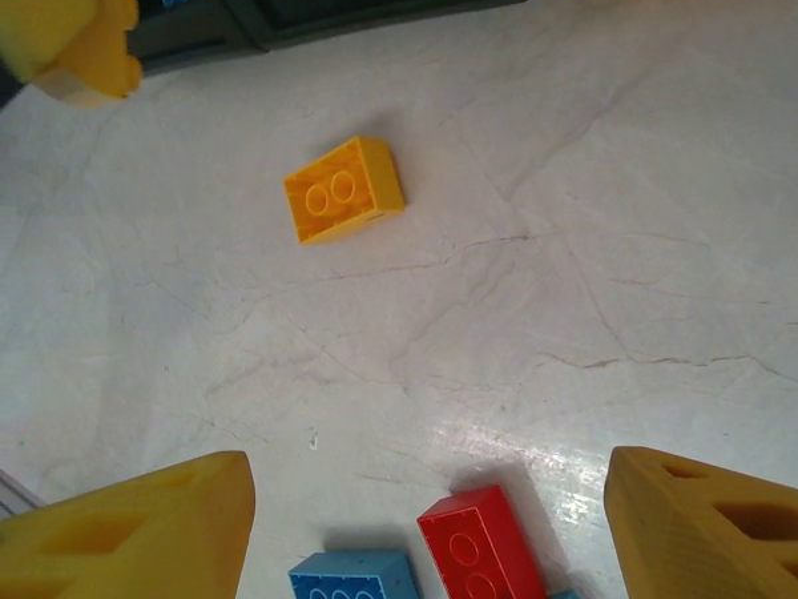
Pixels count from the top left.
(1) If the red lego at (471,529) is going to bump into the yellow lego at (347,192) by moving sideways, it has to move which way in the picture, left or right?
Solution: left
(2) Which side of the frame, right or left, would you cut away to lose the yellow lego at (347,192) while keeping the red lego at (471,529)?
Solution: left
